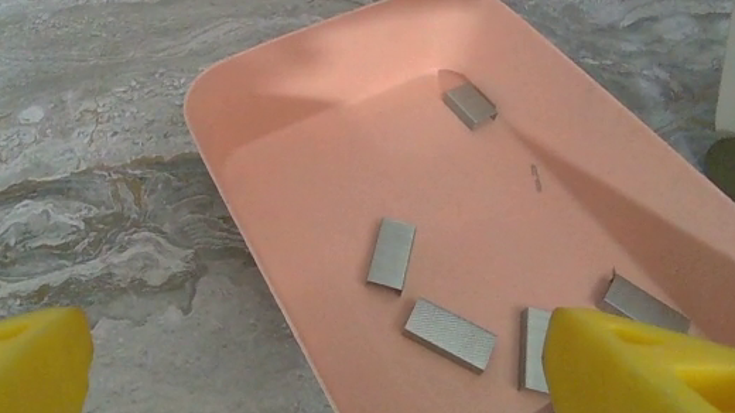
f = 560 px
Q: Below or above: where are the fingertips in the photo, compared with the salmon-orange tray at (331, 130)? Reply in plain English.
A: The fingertips appear below the salmon-orange tray at (331, 130) in the photo.
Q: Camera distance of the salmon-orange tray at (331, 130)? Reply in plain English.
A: The distance between the camera and the salmon-orange tray at (331, 130) comes out to 231mm.
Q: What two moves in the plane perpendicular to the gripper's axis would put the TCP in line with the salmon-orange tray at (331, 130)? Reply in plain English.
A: The alignment correction needed for the salmon-orange tray at (331, 130) in the gripper frame is 6mm to the right and 28mm down.
